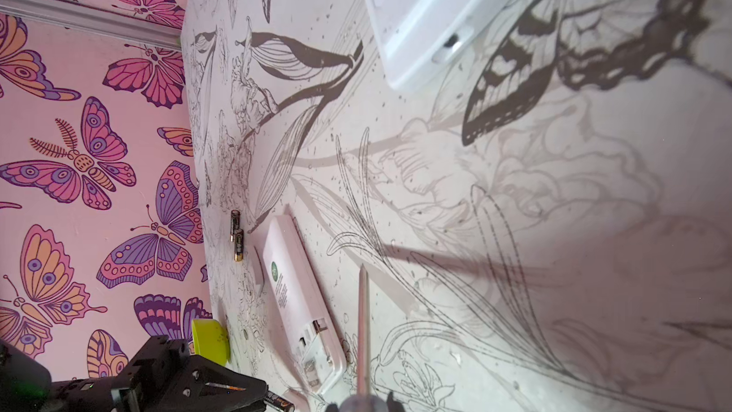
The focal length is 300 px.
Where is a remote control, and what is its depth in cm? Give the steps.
Pixel: (299, 303)
Endpoints: (274, 221), (328, 389)
Size in the image = √((328 − 274)² + (389 − 221)²) = 176 px
Physical size ≈ 12.8 cm
Distance = focal length × physical size / size in the image = 300 × 12.8 / 176 = 21.8 cm
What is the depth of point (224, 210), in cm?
47.9
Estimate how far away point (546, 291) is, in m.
0.093
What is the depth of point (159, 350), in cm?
25.6
